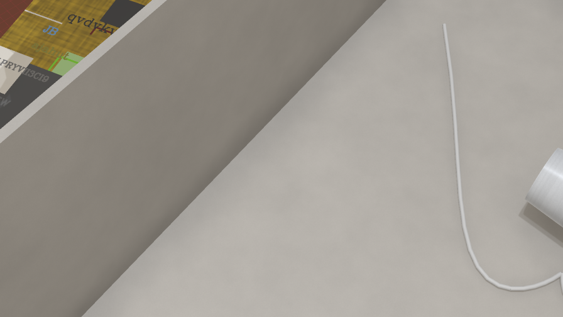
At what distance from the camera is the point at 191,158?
1.886 ft

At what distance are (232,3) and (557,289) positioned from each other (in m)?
0.322

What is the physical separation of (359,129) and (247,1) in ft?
0.593

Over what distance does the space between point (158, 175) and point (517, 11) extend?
0.391 m

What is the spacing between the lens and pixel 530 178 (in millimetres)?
619

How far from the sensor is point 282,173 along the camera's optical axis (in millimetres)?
629

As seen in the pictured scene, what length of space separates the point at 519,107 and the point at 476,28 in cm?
9.6

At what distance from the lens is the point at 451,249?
58.7cm

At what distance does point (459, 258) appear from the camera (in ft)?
1.912

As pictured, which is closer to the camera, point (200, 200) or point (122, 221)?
point (122, 221)

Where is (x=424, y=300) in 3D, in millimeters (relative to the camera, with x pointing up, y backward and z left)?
(-107, -565, -108)

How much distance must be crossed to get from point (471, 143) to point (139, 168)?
0.288m

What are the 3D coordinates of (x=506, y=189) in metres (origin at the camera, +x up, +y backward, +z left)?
(-0.025, -0.614, -0.184)

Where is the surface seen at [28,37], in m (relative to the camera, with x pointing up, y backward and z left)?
(0.117, -0.722, 0.244)

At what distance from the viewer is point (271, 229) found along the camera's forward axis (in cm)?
60.1

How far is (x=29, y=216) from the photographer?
1.461 ft

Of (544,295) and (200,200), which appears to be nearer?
(544,295)

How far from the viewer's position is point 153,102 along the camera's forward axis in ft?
1.603

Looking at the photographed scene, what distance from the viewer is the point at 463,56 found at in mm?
690

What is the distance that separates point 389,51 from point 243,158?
0.176 metres
